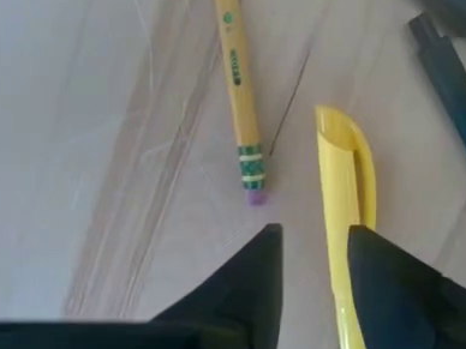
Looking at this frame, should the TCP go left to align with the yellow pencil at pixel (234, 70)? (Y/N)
Y
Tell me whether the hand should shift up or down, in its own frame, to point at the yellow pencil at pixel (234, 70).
up
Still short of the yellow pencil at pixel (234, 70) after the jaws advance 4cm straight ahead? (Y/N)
N
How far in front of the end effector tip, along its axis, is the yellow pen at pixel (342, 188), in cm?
1.0
